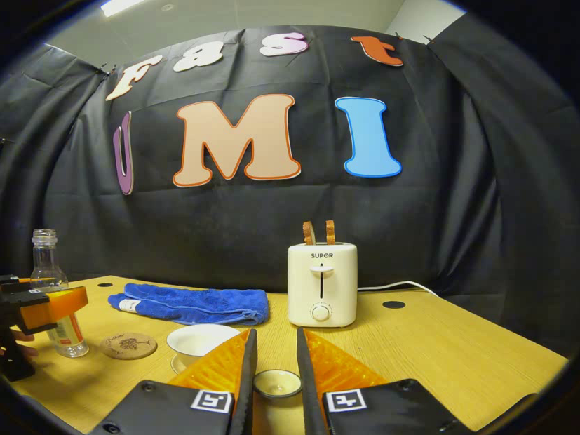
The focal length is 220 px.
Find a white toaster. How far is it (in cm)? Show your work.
Position in the image: (321, 263)
Opposite edges: (287, 284), (356, 284)
Size in the image = 356 − 287 = 69 px
Actual size ≈ 12.5 cm
Distance from the camera = focal length × actual size ÷ size in the image = 220 × 12.5 ÷ 69 = 39.9 cm
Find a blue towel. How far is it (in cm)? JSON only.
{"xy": [181, 305], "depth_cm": 43.8}
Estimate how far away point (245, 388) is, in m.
0.07
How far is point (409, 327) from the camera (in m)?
0.34
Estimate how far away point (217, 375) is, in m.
0.08
